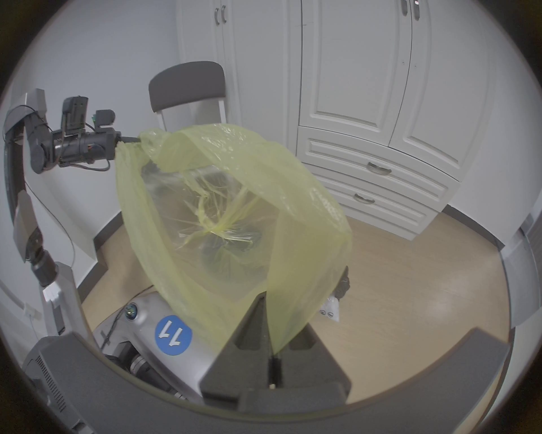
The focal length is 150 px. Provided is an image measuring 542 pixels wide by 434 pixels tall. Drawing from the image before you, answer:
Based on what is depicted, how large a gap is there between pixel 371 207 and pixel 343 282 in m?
0.482

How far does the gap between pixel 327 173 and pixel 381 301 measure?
0.647m

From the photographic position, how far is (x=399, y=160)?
0.461 meters

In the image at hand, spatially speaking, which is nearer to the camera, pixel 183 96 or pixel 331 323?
pixel 331 323

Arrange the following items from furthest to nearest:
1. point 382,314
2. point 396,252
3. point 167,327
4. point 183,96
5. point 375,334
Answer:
point 396,252 > point 183,96 > point 382,314 > point 375,334 > point 167,327

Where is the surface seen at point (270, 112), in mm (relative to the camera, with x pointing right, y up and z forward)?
(-2, 506, 615)

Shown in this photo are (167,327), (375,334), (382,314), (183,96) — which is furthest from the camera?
(183,96)

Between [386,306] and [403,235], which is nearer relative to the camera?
[386,306]

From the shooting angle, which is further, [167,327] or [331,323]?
[331,323]

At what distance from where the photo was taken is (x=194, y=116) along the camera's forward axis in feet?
2.748

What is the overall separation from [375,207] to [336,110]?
0.510 metres

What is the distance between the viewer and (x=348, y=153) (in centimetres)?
56.9

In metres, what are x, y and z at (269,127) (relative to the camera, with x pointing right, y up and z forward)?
(-0.008, 0.458, 0.677)

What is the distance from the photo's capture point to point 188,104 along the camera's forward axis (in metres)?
0.785

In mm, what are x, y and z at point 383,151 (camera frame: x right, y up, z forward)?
(463, 271, 478)

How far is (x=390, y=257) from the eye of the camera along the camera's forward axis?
614 mm

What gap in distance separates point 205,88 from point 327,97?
559 mm

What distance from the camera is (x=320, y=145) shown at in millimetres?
613

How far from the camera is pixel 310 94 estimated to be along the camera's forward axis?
1.580 feet

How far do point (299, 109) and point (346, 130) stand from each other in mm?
222

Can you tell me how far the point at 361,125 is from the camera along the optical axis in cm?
47.0

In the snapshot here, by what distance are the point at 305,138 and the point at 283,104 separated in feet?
0.617

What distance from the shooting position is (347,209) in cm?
77.8
